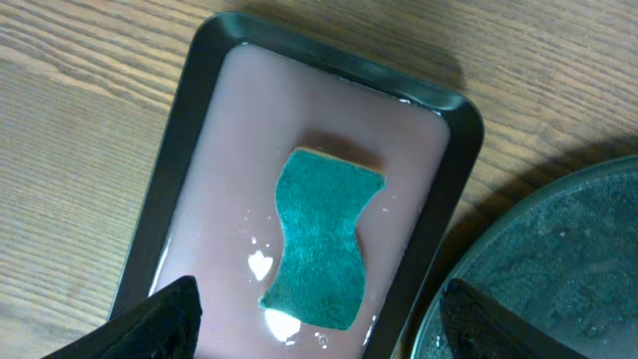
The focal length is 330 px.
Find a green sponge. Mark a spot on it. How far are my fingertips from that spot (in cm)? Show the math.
Where the fingertips would meet: pixel (318, 294), depth ~ 9.5 cm
Green sponge: pixel (326, 189), depth ~ 21.2 cm
Ahead = object depth - fingertip depth = 21.2 - 9.5 = 11.7 cm
Right of the fingertips ~ 0.4 cm
Down from the fingertips ~ -2.7 cm
Straight-line distance = sqrt(ahead**2 + right**2 + down**2) = sqrt(11.7**2 + 0.4**2 + (-2.7)**2) = 12.0 cm
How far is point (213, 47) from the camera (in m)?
0.214
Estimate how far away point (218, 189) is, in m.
0.242
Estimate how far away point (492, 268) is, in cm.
24.5
